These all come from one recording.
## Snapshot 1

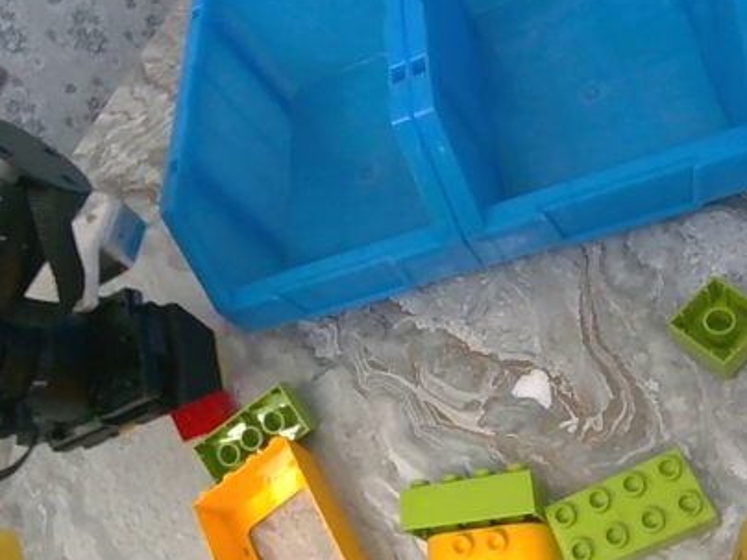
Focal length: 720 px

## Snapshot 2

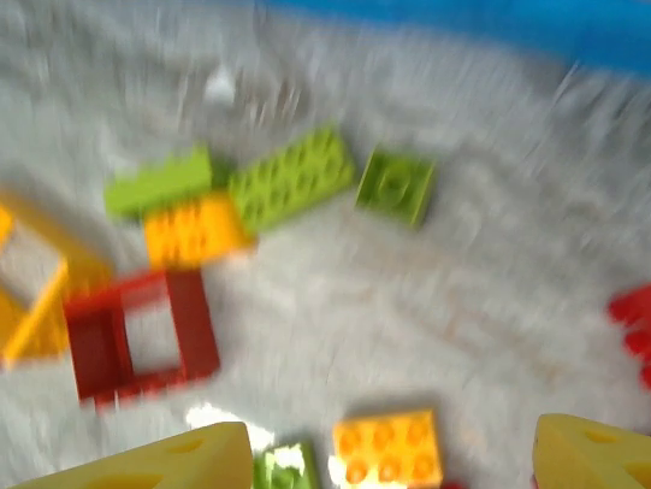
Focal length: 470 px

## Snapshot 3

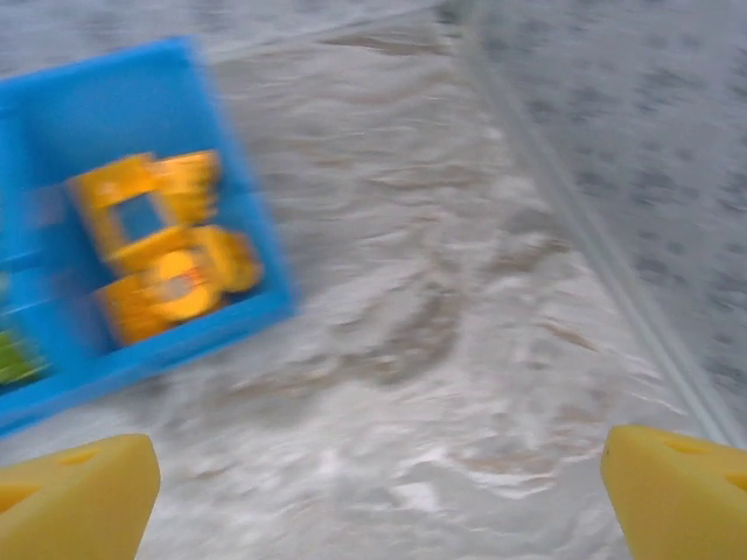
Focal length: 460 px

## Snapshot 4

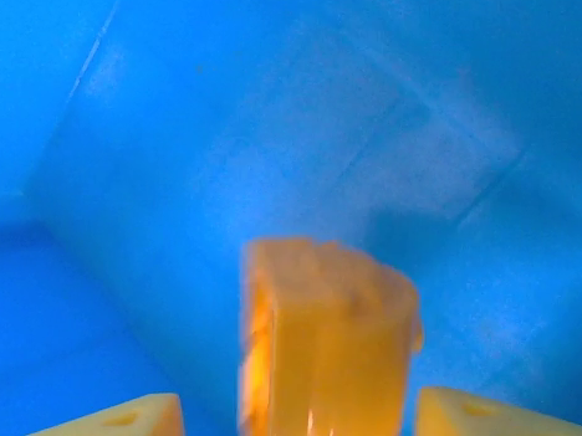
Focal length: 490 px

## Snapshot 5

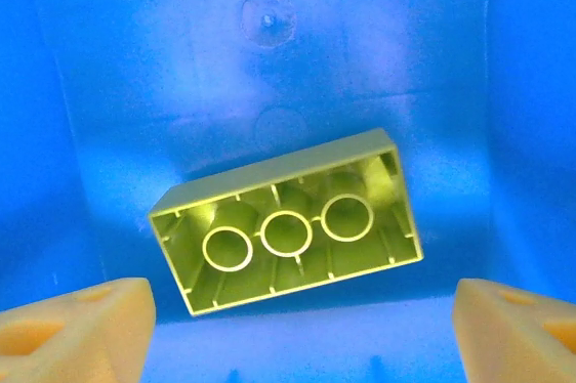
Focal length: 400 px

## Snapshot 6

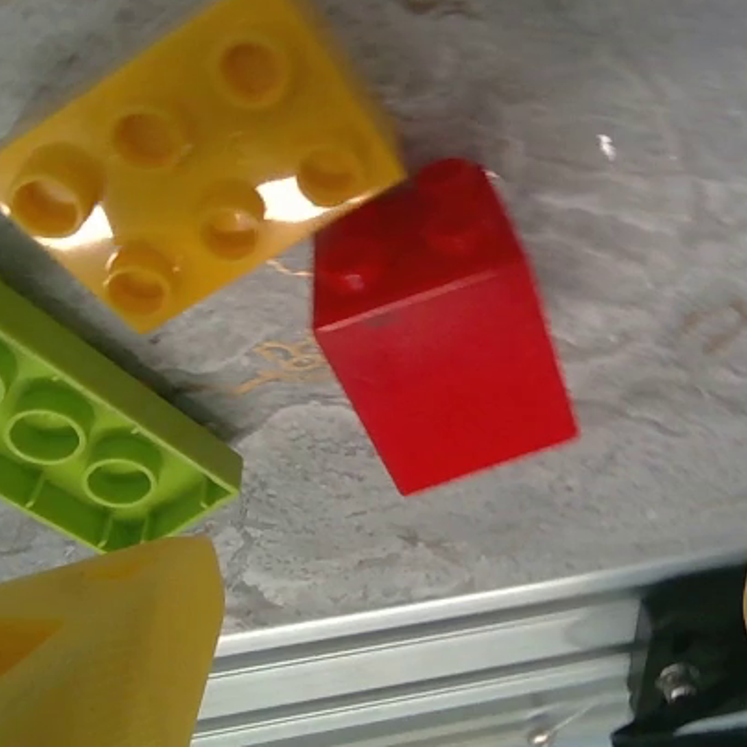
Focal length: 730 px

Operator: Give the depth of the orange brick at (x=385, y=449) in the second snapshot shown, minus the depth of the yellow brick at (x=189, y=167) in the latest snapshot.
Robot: 12.1 cm
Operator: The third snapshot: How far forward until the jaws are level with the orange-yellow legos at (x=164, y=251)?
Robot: Roughly 28.2 cm
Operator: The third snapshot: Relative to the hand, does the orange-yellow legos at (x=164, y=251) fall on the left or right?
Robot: Left
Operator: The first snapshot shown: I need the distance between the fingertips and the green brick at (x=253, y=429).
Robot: Roughly 32.4 cm
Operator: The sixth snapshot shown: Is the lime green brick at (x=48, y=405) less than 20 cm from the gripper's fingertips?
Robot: Yes
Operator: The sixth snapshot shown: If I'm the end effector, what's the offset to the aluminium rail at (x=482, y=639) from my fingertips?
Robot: 0.1 cm to the right, 10.4 cm down, 7.6 cm forward
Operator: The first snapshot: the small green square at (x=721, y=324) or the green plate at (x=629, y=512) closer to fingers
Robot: The green plate
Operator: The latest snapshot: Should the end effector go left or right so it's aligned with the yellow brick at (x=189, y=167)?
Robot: Left
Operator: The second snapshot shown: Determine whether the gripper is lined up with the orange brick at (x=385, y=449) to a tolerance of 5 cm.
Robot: No
